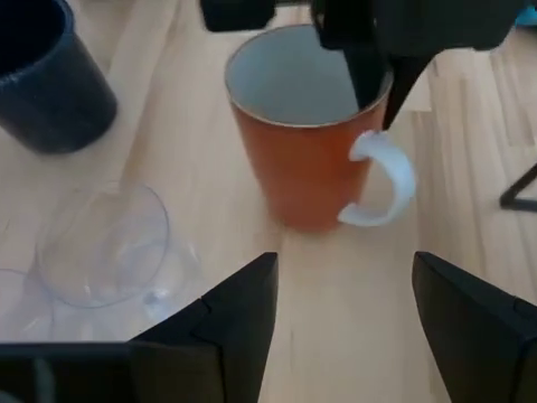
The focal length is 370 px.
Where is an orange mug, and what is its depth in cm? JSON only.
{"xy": [313, 136], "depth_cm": 17.8}
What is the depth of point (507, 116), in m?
0.355
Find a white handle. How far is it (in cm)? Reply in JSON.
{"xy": [373, 146], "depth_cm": 19.0}
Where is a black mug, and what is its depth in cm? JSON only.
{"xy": [35, 84], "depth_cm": 24.5}
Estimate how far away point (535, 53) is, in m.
0.396
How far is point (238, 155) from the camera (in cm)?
32.0
